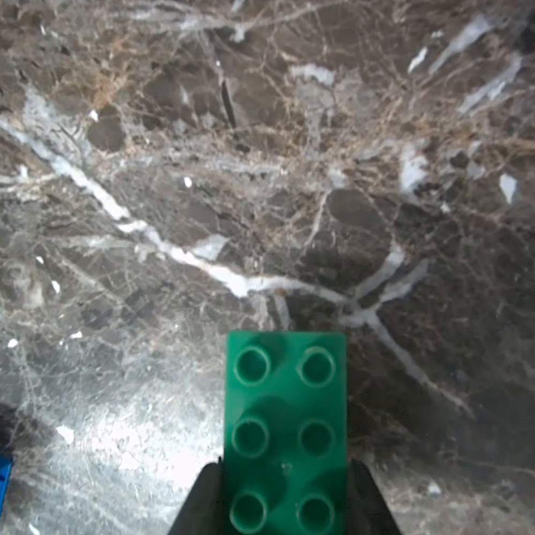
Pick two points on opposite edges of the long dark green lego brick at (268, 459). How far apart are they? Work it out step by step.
Actual size ≈ 3.0 cm
Edges: (223, 459), (346, 459)
Apparent size = 346 − 223 = 123 px
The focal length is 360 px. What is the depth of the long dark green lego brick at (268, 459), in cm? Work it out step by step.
Distance from the camera = focal length × actual size / apparent size = 360 × 3.0 / 123 = 8.8 cm
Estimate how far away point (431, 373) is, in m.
0.122
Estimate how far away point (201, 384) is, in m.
0.135
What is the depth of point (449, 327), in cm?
12.1
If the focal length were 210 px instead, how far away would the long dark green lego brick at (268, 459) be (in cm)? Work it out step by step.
Distance from the camera = focal length × actual size / apparent size = 210 × 3.0 / 123 = 5.1 cm
